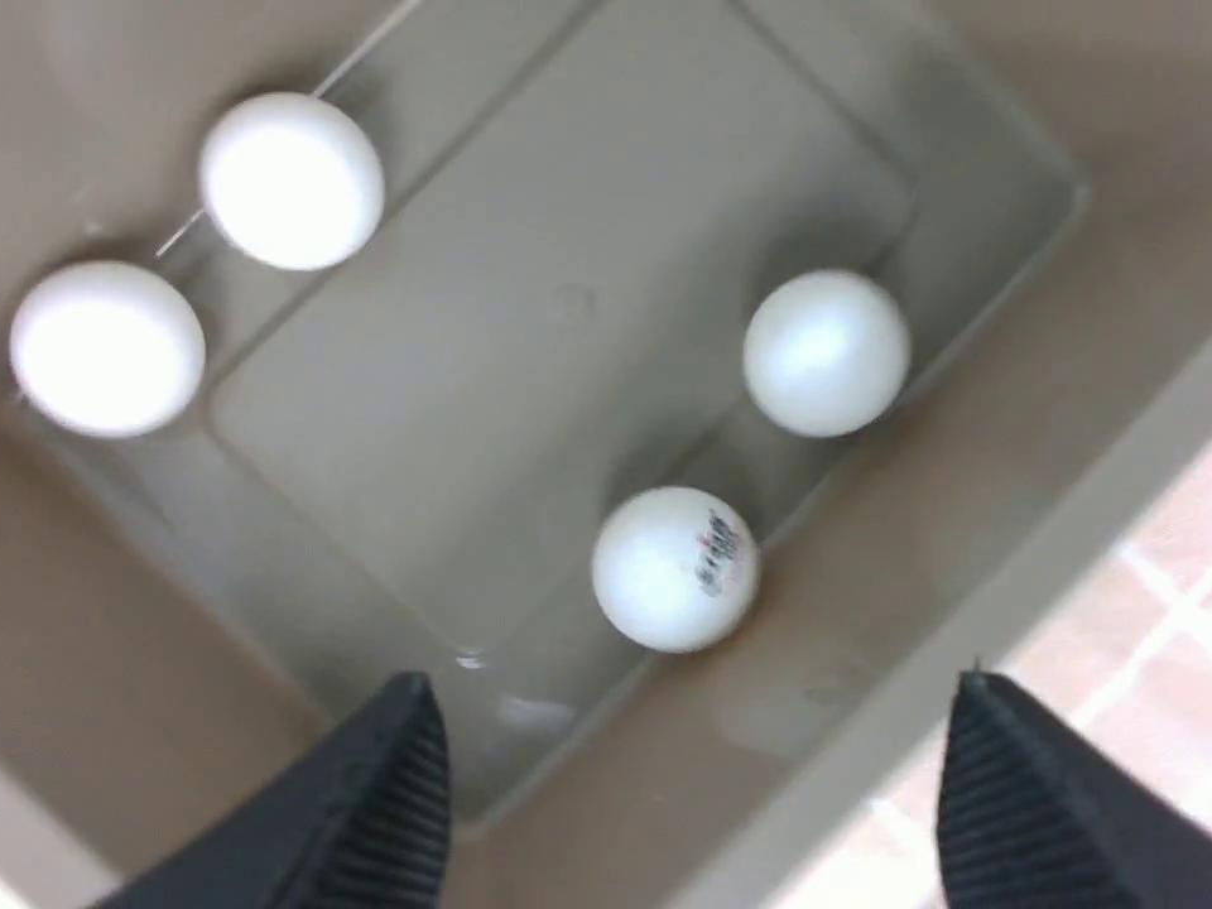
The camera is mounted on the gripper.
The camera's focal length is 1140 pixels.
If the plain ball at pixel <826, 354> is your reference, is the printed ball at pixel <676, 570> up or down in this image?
Down.
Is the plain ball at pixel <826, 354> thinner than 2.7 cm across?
No.
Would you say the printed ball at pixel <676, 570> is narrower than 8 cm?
Yes.
